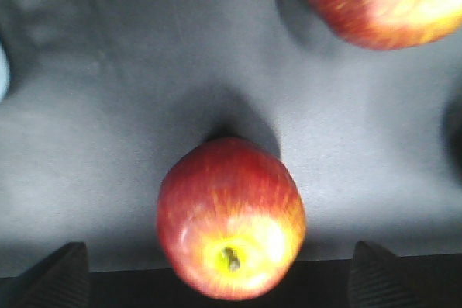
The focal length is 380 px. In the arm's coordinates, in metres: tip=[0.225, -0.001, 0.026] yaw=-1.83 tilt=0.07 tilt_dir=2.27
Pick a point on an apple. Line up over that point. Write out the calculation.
Apple: at (232, 216)
Going straight down, the gripper lands at: (223, 206)
Error right in the image: about 0.004 m
Error up in the image: about -0.004 m
Image right, in the arm's axes = (cos(yaw), sin(yaw)) = (cos(-1.83), sin(-1.83)) = (-0.256, -0.967)
Image up, in the arm's axes = (-sin(yaw), cos(yaw)) = (0.967, -0.256)
Move = error right * image right + error up * image up = 0.004 * (-0.256, -0.967) + (-0.004) * (0.967, -0.256) = (-0.005, -0.003) m
Target = tip + move = (0.225, -0.001) + (-0.005, -0.003) = (0.220, -0.004) m
Distance to move = sqrt((-0.005)^2 + (-0.003)^2) = 0.006 m
Lined up to begin with (within 0.02 m)? 0.006 < 0.02, so yes
